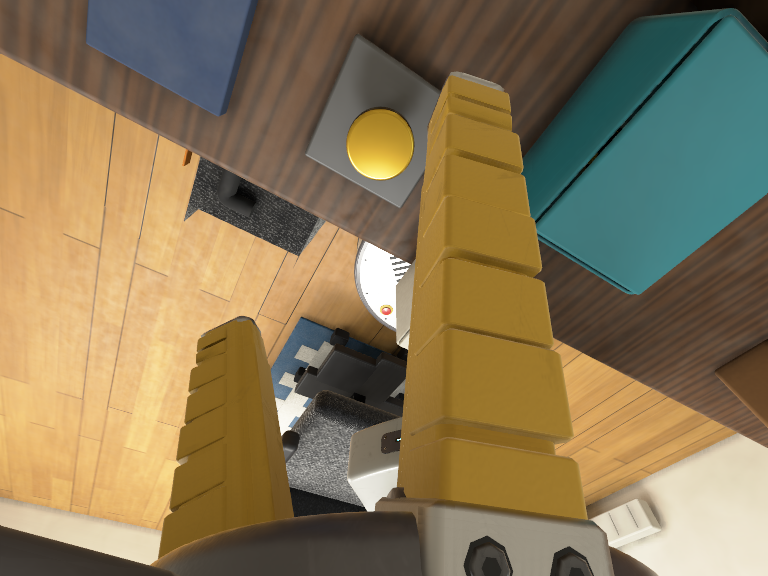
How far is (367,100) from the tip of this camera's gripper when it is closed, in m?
0.327

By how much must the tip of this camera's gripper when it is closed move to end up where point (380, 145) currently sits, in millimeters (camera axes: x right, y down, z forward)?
(-7, -147, 210)

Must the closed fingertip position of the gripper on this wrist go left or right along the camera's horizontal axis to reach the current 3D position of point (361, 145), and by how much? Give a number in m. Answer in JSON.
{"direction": "left", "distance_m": 0.026}

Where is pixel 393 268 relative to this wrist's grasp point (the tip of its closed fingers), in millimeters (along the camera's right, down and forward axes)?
(27, -66, 981)

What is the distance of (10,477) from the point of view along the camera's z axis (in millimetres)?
2465

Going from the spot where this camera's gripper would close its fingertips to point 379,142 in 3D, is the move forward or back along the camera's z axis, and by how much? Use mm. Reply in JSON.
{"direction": "forward", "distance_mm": 208}

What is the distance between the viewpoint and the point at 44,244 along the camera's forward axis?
1371mm

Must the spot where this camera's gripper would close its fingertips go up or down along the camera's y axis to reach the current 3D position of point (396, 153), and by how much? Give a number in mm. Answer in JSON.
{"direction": "up", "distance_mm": 141}

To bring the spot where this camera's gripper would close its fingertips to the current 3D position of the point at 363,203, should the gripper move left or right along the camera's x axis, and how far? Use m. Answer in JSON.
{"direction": "left", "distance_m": 0.032}

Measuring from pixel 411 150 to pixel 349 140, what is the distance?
63 mm

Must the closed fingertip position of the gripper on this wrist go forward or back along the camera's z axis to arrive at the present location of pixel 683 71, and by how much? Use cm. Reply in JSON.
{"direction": "forward", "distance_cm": 13.9}

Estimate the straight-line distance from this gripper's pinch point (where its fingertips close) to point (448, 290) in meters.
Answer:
0.092

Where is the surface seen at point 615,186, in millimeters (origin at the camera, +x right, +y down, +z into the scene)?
(223, -98, 335)

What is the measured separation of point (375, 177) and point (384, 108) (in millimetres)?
66

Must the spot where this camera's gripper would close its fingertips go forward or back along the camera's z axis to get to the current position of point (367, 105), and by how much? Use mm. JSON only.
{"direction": "forward", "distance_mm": 250}

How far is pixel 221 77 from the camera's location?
1.236 ft

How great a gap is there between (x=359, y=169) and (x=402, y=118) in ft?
0.215

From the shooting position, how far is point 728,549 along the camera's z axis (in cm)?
187.3

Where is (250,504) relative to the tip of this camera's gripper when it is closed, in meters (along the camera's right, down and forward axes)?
(-0.034, 0.046, -0.062)

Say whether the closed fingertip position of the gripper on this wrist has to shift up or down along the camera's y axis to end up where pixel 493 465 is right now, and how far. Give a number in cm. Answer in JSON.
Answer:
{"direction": "down", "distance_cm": 1.6}
